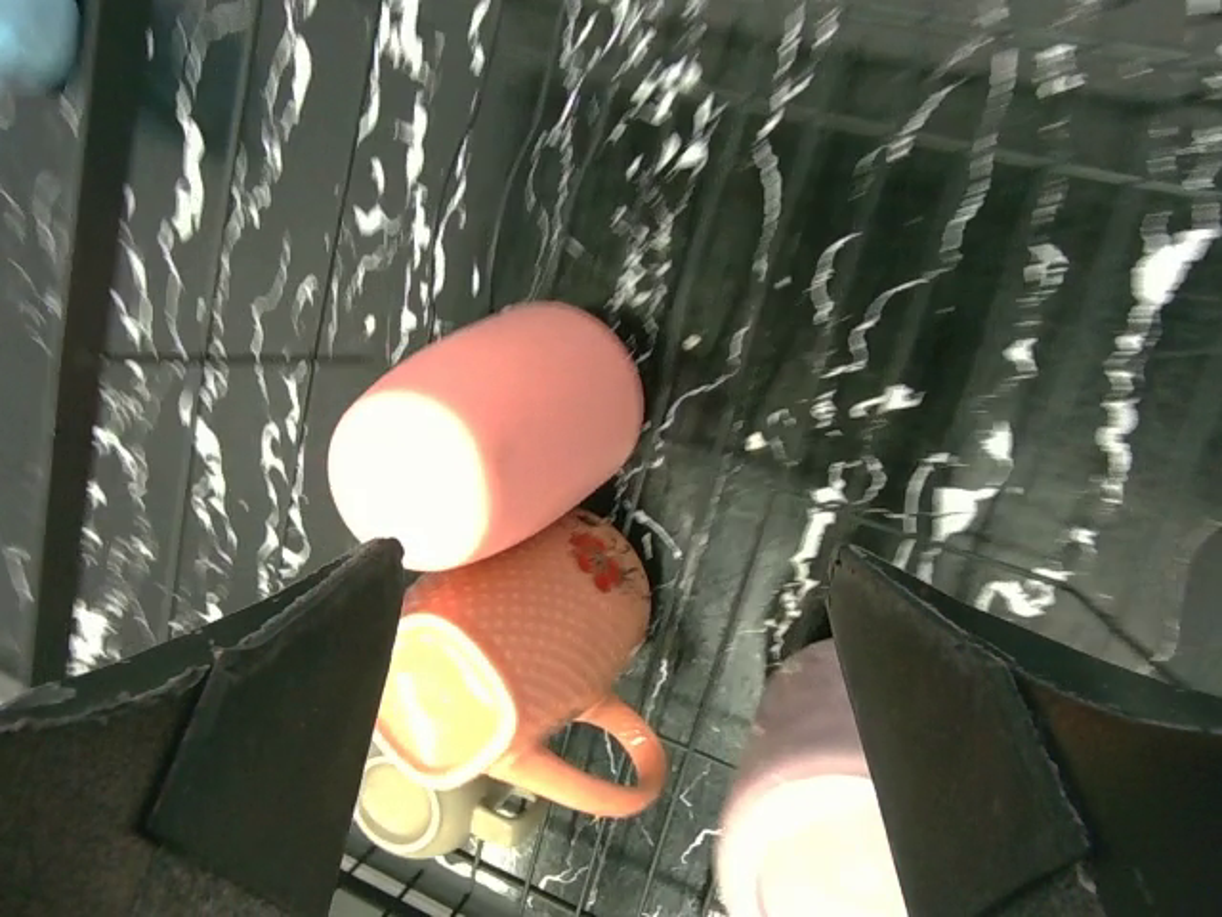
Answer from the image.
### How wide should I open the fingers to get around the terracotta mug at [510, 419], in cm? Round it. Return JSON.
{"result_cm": 6}

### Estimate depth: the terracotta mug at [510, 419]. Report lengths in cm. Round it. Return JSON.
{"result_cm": 20}

